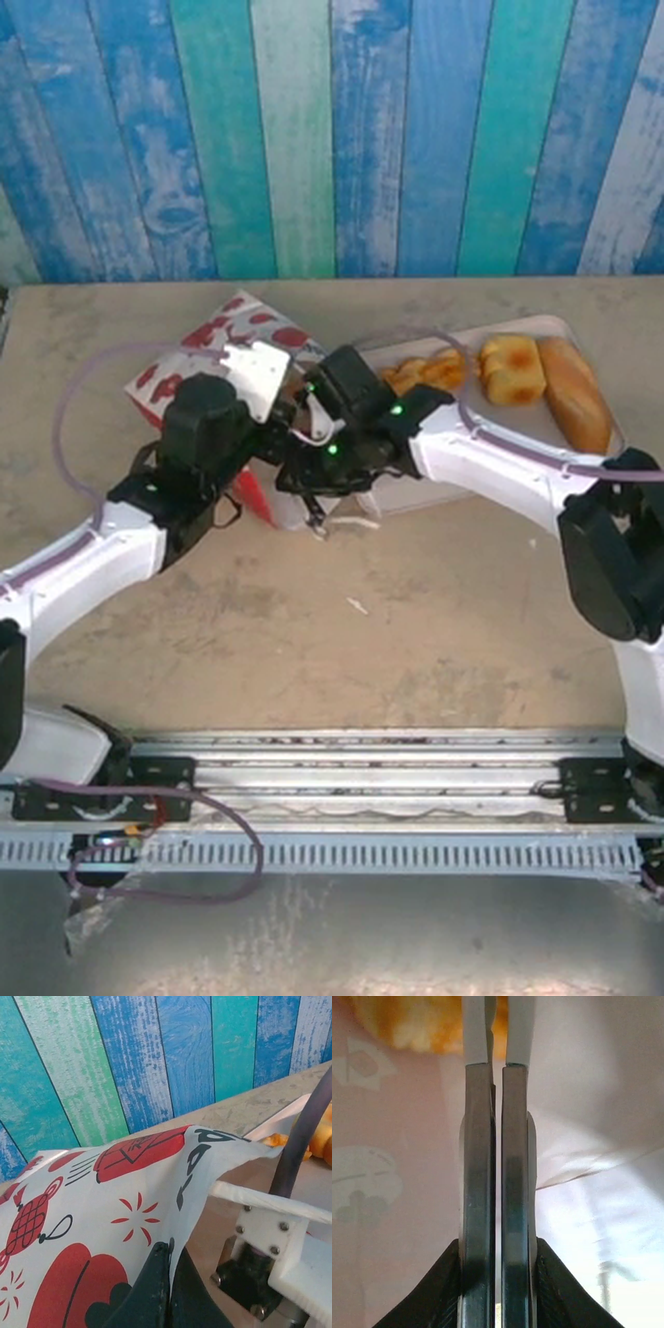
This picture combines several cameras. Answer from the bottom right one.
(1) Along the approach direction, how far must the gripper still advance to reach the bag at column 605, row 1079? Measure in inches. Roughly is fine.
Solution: about 4 in
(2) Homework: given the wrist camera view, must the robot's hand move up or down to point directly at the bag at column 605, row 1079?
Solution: up
